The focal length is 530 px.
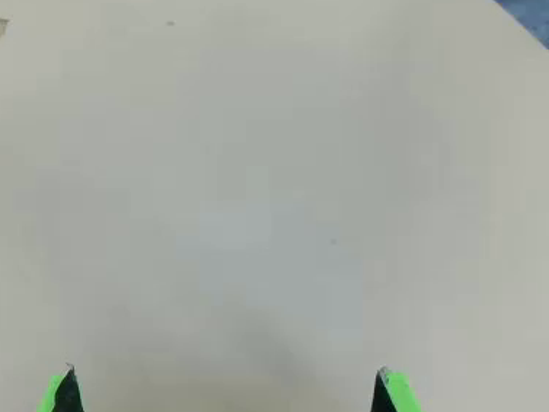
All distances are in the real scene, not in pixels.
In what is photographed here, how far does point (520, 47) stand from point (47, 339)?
13.71 inches

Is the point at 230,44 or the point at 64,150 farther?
the point at 230,44

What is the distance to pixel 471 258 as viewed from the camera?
0.948ft

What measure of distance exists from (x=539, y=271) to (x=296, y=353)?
164mm

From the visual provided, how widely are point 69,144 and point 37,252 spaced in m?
0.056

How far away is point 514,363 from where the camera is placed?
28.3 cm

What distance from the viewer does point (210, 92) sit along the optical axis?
27.3 cm

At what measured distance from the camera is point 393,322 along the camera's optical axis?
269 mm

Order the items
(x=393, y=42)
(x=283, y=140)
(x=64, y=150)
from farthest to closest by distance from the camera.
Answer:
(x=393, y=42)
(x=283, y=140)
(x=64, y=150)

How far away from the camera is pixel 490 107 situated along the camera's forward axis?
31.6cm

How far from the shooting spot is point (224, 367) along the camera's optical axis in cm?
24.4

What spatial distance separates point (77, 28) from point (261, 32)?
102 mm

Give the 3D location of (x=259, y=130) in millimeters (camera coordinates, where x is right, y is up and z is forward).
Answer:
(-7, 39, 275)

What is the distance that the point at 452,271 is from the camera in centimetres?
28.4

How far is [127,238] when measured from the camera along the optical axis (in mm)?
247

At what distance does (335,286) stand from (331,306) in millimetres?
11

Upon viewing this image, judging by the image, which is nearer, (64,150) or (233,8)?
(64,150)

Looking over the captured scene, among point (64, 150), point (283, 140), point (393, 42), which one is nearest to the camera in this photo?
point (64, 150)

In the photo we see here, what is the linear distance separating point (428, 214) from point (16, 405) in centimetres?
23.6

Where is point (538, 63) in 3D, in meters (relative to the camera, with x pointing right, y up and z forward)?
(0.189, 0.102, 0.337)

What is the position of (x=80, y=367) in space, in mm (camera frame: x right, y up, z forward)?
(-90, -75, 228)

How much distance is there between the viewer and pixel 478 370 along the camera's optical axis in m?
0.276
